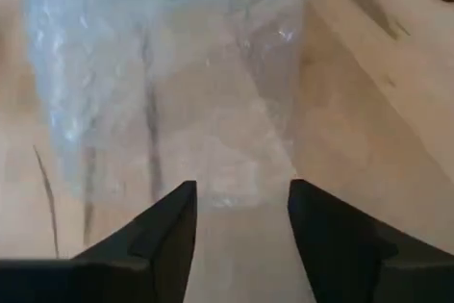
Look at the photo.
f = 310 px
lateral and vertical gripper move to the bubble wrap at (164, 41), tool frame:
left: 3.9 centimetres, up: 4.6 centimetres
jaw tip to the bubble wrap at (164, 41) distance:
10.4 centimetres
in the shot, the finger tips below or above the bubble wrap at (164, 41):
below
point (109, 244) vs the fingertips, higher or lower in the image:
lower
